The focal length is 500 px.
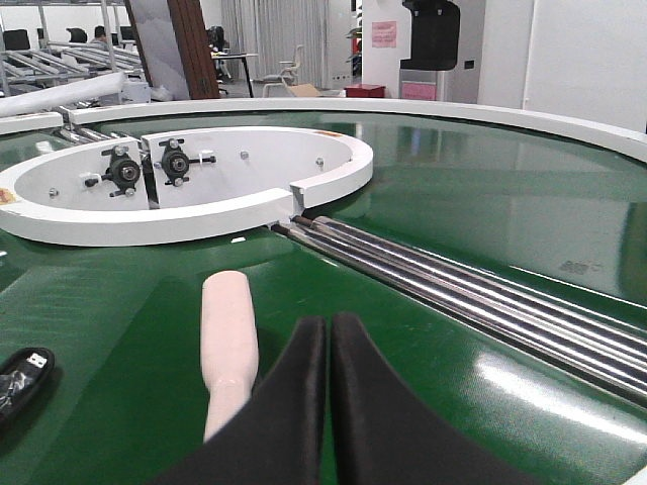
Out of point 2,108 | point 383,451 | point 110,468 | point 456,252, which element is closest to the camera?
point 383,451

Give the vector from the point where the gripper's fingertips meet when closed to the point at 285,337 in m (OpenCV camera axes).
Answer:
(-0.034, 0.069, 0.317)

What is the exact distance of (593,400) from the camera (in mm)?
352

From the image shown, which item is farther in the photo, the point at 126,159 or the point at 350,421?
the point at 126,159

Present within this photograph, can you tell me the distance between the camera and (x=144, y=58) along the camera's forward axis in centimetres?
231.8

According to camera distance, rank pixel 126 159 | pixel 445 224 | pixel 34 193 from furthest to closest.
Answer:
pixel 126 159 > pixel 34 193 > pixel 445 224

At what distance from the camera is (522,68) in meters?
3.463

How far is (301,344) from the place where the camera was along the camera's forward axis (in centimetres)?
10.2

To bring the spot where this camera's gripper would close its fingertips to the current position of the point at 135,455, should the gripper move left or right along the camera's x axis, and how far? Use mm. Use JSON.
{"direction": "left", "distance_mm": 121}

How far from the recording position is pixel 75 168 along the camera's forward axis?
0.963 metres

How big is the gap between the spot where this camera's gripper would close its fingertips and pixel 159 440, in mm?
263

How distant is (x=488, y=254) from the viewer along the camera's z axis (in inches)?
23.27

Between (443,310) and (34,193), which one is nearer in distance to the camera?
(443,310)

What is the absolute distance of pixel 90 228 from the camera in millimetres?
612

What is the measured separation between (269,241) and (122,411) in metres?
0.307

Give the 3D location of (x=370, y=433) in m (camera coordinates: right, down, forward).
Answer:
(0.006, 0.029, 0.071)

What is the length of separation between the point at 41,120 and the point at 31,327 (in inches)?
45.25

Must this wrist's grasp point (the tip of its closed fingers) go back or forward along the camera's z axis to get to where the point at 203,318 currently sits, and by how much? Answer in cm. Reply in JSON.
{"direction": "forward", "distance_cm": 25.4}

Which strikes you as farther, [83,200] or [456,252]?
[83,200]

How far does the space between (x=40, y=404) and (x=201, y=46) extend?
6.181ft

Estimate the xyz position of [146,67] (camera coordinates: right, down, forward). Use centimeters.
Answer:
(-83.0, -73.8, 233.6)

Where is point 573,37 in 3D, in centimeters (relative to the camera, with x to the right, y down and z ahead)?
(157.2, -118.8, 318.7)

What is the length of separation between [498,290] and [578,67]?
3254 mm

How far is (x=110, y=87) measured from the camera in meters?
1.864

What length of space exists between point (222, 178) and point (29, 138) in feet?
1.866

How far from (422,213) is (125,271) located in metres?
0.404

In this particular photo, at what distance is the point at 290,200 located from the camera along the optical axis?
2.267ft
